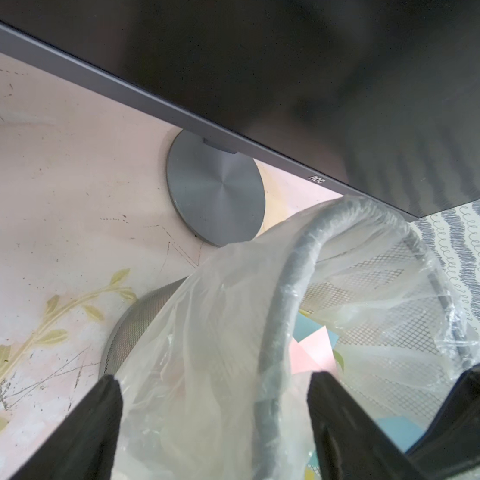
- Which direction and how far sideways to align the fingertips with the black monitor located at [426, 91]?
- Right by 15.4 cm.
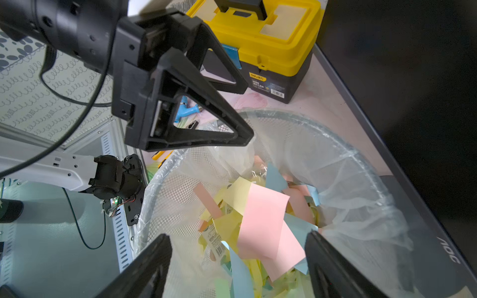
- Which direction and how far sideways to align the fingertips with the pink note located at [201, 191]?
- Left by 5.4 cm.
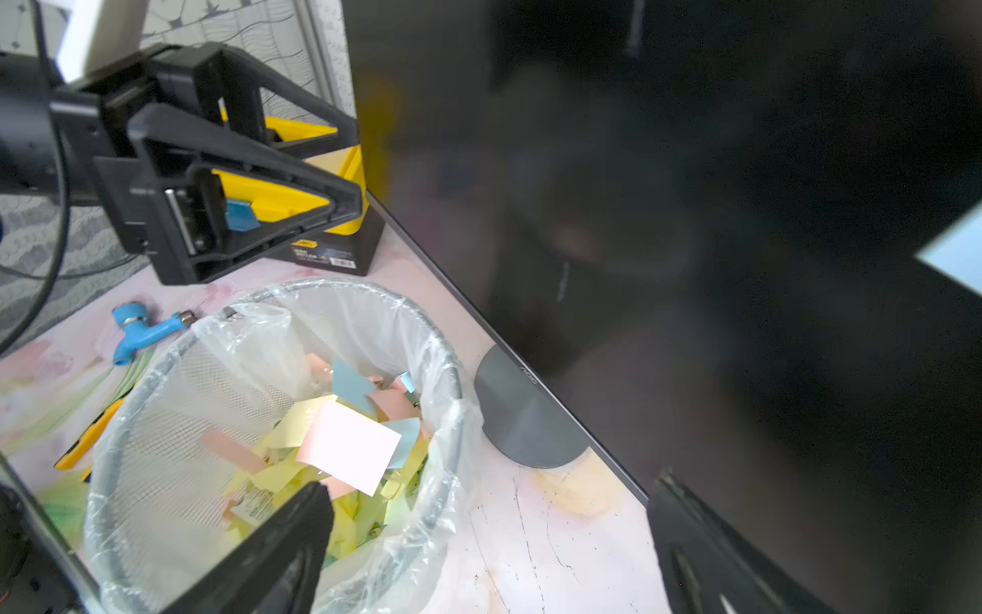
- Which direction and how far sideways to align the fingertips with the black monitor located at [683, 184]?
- Right by 9.0 cm.
